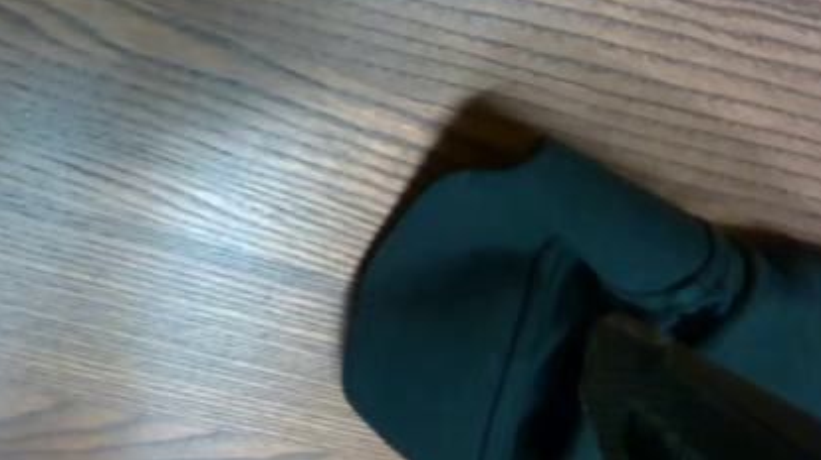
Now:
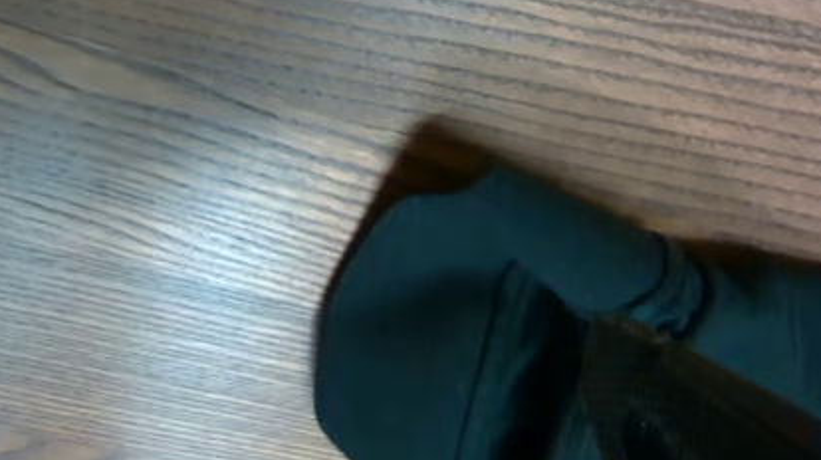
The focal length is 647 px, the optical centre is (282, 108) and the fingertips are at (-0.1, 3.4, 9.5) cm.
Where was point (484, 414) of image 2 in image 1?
[515, 391]
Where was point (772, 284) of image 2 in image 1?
[807, 271]
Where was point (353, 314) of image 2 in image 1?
[387, 287]
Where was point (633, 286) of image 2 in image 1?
[679, 268]
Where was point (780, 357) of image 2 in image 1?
[812, 341]
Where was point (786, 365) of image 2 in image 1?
[816, 349]
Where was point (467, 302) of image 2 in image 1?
[502, 279]
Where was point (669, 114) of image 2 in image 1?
[716, 99]
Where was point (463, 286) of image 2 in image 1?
[499, 263]
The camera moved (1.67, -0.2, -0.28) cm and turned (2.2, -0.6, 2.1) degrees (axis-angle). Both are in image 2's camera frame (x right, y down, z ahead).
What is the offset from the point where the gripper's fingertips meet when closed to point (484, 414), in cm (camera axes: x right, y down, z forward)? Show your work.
In image 1: (515, 391)
Lens distortion: small
With the camera's turn undone = (515, 391) rotated by (-2.2, 0.6, -2.1) degrees = (538, 413)
Parallax in x = 538 − 484 = 54 px
Pixels from centre = 538 − 282 = 256 px
Depth = (focal length × move right − pixels from centre × move ahead) / parallax = (647 × 1.67 − 256 × (-0.28)) / 54 = (1080.49 − (-71.68)) / 54 = 1152.17 / 54 = 21.3 cm
Right of the camera = (x − centre x) × depth / focal length = (484 − 282) × 21.3 / 647 = 6.7 cm
Down from the camera = (y − centre y) × depth / focal length = (414 − 108) × 21.3 / 647 = 10.1 cm
From the fingertips = (right, down, depth) − fingertips = (6.7, 10.1, 21.3) − (-0.1, 3.4, 9.5) = (6.8, 6.7, 11.8) cm
Is that point where the fingertips would close? no
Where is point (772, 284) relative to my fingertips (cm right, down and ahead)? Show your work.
In image 1: (807, 271)
Lens distortion: small
With the camera's turn undone = (807, 271) rotated by (-2.2, 0.6, -2.1) degrees = (830, 279)
Parallax in x = 830 − 772 = 58 px
Pixels from centre = 830 − 282 = 548 px
Depth = (focal length × move right − pixels from centre × move ahead) / parallax = (647 × 1.67 − 548 × (-0.28)) / 58 = (1080.49 − (-153.44)) / 58 = 1233.93 / 58 = 21.3 cm
Right of the camera ≈ 16.4 cm
Down from the camera ≈ 5.8 cm
From the fingertips = (right, down, depth) − fingertips = (16.4, 5.8, 21.3) − (-0.1, 3.4, 9.5) = (16.5, 2.4, 11.8) cm
Is that point where the fingertips would close? no
